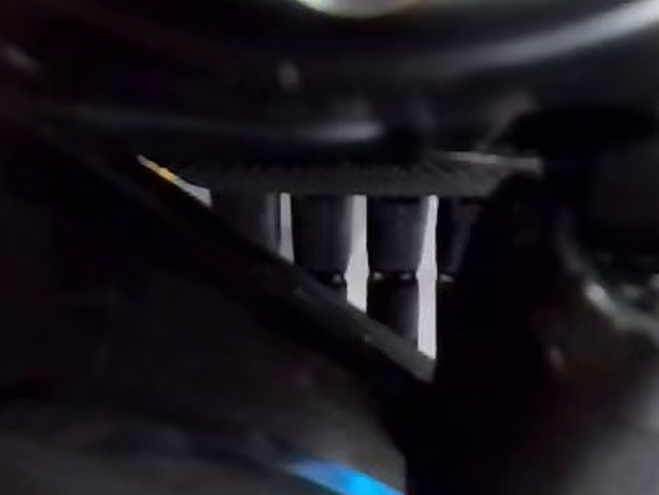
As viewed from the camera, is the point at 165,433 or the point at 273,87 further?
the point at 165,433

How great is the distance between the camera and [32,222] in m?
0.092

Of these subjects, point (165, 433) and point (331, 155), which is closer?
point (331, 155)

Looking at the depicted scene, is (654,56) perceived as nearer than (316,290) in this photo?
Yes

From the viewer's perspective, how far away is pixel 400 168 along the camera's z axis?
0.064m

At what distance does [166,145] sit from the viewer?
2.53 inches

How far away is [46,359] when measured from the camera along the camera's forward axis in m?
0.093

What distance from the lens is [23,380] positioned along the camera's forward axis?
0.093 meters

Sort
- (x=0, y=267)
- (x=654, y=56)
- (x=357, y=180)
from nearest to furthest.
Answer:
1. (x=654, y=56)
2. (x=357, y=180)
3. (x=0, y=267)

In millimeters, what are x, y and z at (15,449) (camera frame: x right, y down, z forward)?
(-58, 38, 91)

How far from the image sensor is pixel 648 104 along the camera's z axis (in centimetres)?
4.7

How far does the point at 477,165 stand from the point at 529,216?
0.041 feet

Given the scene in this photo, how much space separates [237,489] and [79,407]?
1.32 inches

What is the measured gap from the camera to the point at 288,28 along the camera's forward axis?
0.161ft

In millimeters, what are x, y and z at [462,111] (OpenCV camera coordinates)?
(14, -14, 53)

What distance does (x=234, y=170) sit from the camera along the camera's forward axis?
0.225 ft

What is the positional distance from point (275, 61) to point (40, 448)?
3.33 inches

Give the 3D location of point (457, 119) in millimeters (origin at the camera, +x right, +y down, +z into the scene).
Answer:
(14, -14, 54)

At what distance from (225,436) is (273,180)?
0.052 metres

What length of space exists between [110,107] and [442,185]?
0.042 meters

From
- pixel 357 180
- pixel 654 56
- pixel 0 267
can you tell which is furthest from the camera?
pixel 0 267

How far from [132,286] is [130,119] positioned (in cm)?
4.3

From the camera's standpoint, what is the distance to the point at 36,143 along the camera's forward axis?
87 millimetres
